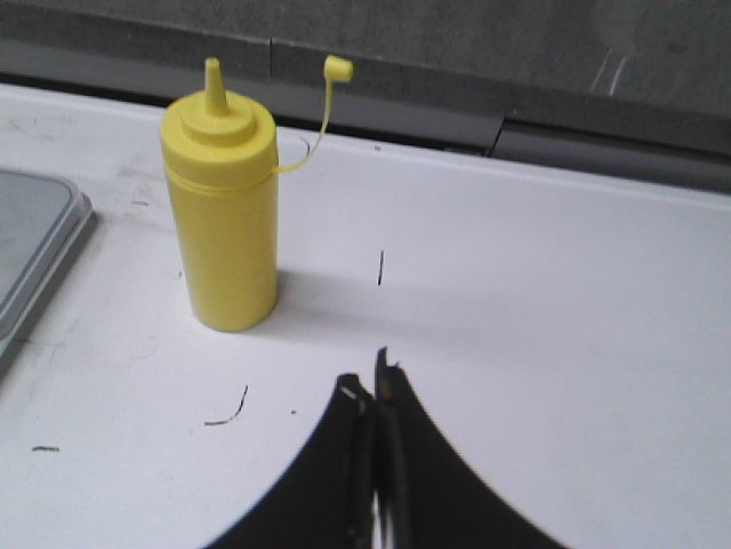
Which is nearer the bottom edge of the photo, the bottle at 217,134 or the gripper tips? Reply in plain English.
The gripper tips are closer to the bottom edge than the bottle at 217,134.
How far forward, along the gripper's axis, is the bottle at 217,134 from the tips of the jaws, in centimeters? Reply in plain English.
The approach-axis offset between the TCP and the bottle at 217,134 is 18.9 cm.
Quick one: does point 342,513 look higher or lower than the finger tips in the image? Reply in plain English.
In the image, point 342,513 appears lower than the finger tips.
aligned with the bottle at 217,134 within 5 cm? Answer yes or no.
no
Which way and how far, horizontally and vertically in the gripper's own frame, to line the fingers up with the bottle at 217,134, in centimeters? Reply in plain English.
To center the bottle at 217,134 on the tool axis, the gripper moves 7.7 cm to the left and 3.1 cm up.
